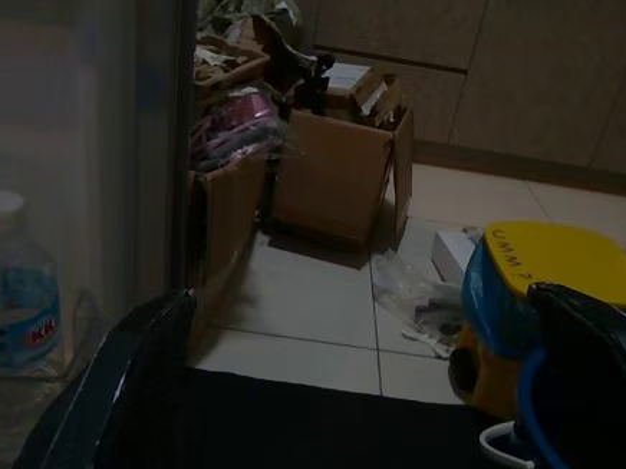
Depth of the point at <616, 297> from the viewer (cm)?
78.3 centimeters.
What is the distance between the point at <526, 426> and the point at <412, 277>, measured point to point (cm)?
Close to 55.8 centimeters.
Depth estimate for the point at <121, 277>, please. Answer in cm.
Approximately 36.2 centimeters.
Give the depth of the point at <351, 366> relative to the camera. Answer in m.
Roughly 0.927 meters.
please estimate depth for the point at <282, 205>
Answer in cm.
That's 113.0 centimeters.
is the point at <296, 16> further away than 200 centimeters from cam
no
